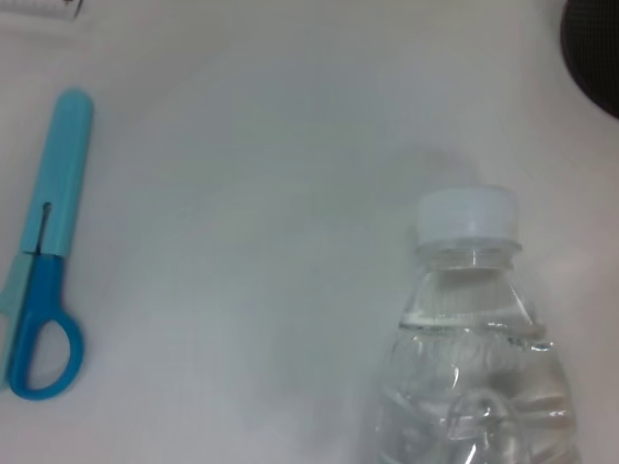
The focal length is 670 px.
* **pixel (235, 110)/pixel (495, 349) farther from lens:** Pixel (235, 110)
* **range to pixel (291, 339):** 24.8 centimetres
* **pixel (471, 355) depth from viewpoint:** 22.1 centimetres
* **measured depth of pixel (208, 279):** 25.7 centimetres
* **pixel (28, 241) observed depth:** 26.6 centimetres
